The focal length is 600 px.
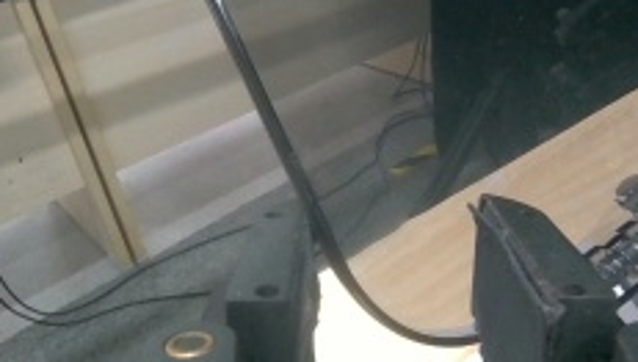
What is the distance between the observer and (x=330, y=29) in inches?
4.62

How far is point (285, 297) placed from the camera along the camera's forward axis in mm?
76

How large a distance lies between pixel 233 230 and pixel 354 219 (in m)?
1.405

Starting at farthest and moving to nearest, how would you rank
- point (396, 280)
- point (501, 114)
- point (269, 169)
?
1. point (269, 169)
2. point (501, 114)
3. point (396, 280)

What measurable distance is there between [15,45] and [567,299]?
1191 mm

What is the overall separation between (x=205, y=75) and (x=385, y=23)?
1276 millimetres

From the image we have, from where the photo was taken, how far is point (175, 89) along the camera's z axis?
1329mm

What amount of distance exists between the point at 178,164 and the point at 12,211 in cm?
62.8

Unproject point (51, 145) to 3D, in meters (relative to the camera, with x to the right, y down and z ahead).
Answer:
(-0.524, -0.070, 1.189)

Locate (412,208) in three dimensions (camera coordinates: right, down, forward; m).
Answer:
(0.020, 0.006, 0.125)

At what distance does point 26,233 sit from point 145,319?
0.526m

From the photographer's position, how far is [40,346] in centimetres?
123.0

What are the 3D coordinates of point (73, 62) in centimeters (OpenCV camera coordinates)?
(-47.1, -22.7, 117.2)

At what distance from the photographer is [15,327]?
1288mm

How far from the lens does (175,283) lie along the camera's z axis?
1.346 meters

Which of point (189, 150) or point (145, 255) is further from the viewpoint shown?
point (189, 150)

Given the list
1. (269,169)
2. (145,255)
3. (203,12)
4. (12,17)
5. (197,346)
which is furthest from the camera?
(269,169)

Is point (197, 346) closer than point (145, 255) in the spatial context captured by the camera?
Yes

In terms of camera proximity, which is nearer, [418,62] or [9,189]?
[418,62]

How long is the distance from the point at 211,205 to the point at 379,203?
1.500 metres

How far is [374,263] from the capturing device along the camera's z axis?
114 millimetres

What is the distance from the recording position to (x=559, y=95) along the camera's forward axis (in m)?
0.148

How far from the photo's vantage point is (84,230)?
154.7 cm
